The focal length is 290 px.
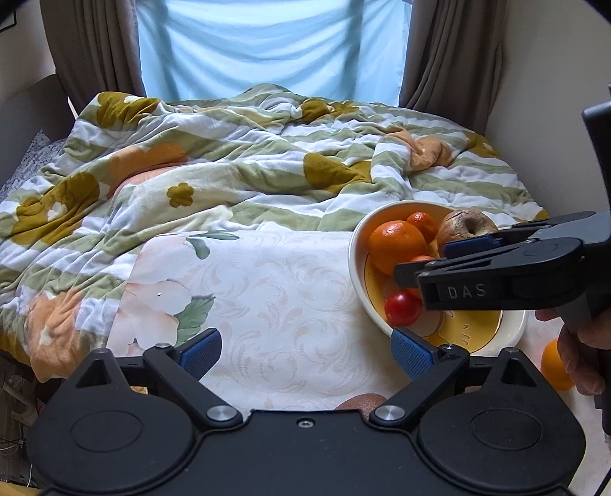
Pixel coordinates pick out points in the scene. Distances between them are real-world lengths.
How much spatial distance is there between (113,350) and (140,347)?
1.14 inches

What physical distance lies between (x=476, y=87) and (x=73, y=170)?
167.5 cm

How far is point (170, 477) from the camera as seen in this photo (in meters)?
0.039

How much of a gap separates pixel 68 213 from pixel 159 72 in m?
0.941

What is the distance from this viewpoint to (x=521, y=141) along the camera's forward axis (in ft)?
2.749

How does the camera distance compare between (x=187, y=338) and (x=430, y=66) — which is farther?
(x=430, y=66)

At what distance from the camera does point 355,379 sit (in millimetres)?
214

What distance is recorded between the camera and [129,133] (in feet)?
2.261

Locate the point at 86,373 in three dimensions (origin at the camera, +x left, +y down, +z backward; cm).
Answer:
(7.4, 3.6, -7.0)

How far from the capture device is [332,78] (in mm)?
1164

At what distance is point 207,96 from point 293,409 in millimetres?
1455

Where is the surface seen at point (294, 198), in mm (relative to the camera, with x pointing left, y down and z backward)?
(28, -155, -637)

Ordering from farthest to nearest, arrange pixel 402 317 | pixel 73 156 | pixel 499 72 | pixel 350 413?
pixel 499 72
pixel 73 156
pixel 402 317
pixel 350 413

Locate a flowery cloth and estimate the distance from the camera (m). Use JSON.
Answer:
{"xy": [275, 305], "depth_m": 0.255}

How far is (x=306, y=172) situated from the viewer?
2.089 feet

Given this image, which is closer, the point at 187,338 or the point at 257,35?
the point at 187,338

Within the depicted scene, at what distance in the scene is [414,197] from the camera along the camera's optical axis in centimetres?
67.4

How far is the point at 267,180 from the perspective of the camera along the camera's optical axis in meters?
0.637
